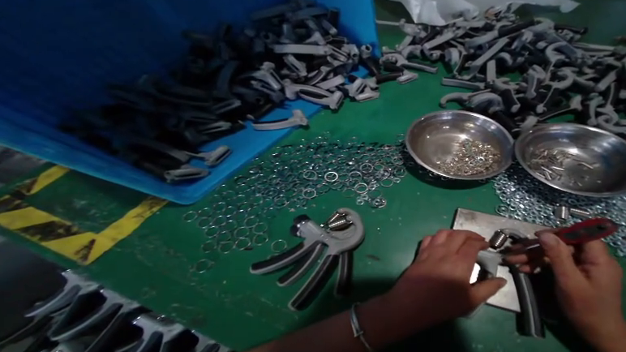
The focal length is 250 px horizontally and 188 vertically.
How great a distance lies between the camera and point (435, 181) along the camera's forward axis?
0.393 metres

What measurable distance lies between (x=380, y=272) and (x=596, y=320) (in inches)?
9.57

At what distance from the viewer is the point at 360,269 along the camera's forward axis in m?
0.363

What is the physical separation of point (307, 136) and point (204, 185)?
0.680 ft

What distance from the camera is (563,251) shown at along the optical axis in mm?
192

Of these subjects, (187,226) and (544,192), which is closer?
(544,192)

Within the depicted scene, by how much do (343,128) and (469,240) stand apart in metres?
0.377

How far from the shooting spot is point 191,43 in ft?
1.736

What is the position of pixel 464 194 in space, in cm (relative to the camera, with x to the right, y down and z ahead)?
(23.8, 4.3, 36.3)

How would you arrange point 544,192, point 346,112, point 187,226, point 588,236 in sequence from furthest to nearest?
point 346,112 > point 187,226 > point 544,192 > point 588,236

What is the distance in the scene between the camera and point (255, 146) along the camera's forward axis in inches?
22.06

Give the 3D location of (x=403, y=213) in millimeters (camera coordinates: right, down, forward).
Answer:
(137, 80, 383)

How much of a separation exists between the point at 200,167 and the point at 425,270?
0.435 metres

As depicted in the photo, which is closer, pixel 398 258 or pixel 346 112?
pixel 398 258

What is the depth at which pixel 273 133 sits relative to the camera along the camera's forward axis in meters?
0.569

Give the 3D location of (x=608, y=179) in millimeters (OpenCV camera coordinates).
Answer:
(449, 12, 268)

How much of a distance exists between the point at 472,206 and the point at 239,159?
1.428 feet

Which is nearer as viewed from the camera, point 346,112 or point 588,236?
point 588,236

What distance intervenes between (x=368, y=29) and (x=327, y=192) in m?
0.500

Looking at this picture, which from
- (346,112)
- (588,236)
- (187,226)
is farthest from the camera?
(346,112)

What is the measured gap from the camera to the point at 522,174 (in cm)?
33.9

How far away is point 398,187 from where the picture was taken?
0.411 m

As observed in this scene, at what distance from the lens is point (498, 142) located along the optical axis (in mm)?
367
